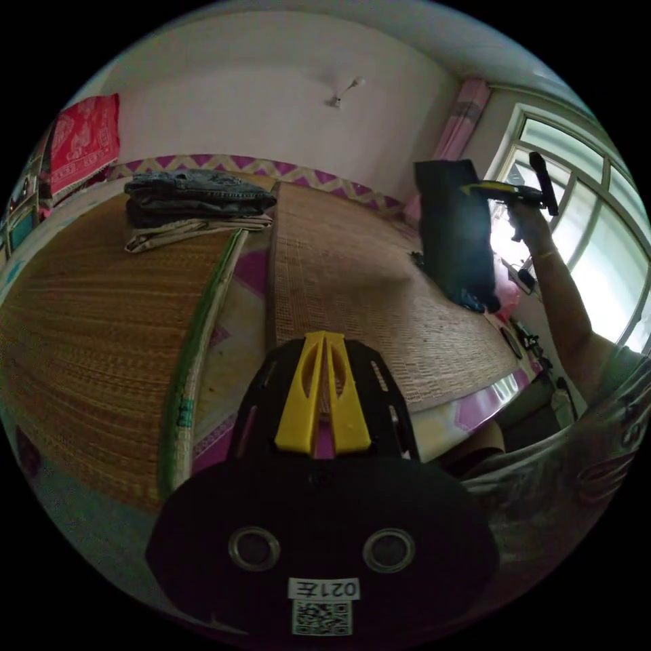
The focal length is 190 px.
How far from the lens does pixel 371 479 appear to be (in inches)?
1.77

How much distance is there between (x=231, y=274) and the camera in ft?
1.16

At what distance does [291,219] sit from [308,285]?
0.45m

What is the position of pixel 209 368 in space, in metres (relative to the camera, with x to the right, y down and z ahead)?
(-0.159, 0.051, 0.223)

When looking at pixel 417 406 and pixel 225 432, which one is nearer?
pixel 225 432

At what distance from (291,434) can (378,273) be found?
587 millimetres

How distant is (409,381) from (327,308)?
0.682 ft

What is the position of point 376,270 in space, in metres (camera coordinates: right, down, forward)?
(0.155, -0.192, 0.591)

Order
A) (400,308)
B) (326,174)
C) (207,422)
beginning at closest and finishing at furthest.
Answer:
1. (207,422)
2. (400,308)
3. (326,174)

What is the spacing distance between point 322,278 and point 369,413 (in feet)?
1.32

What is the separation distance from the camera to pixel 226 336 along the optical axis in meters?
0.27

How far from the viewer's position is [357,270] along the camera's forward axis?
0.54m

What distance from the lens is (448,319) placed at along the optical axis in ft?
1.81

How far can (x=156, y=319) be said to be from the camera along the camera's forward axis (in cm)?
21.0

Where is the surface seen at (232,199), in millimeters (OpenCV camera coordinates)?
(-247, -335, 385)

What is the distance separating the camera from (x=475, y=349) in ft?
1.64

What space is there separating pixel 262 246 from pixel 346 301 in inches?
11.06

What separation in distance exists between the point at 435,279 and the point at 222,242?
78.9cm

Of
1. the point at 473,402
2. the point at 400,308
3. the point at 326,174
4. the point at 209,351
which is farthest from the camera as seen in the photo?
the point at 326,174

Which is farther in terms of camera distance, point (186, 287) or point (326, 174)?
point (326, 174)

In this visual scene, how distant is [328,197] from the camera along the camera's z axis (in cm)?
140.5

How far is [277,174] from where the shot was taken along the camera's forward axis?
1.49 metres

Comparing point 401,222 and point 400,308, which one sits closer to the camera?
point 400,308
